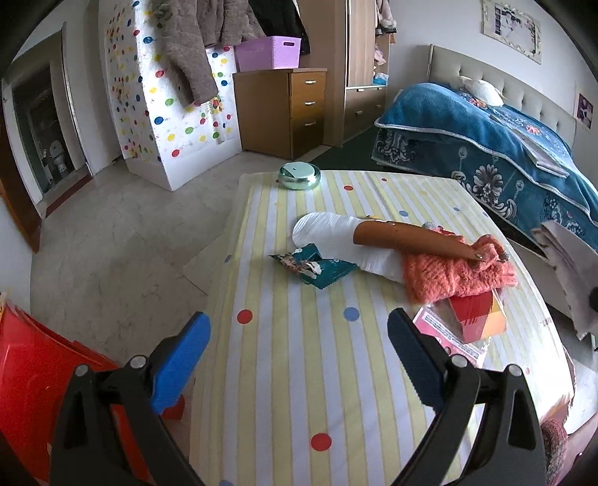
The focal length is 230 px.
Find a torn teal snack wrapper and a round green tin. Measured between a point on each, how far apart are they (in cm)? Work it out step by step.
Torn teal snack wrapper: at (317, 267), depth ≈ 20.6 cm
Round green tin: at (299, 175), depth ≈ 34.3 cm
Gap in the image plane ≈ 13.4 cm
Depth gap = 34.3 - 20.6 = 13.7 cm
Total distance = √(gap in the image plane² + depth gap²) = √(13.4² + 13.7²) = 19.2 cm
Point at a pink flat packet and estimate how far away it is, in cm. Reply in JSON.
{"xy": [444, 332], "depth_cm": 18.2}
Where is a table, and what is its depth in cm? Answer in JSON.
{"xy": [299, 392], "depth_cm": 15.7}
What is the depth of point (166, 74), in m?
0.773
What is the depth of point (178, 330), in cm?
63.9
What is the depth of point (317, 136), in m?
1.457
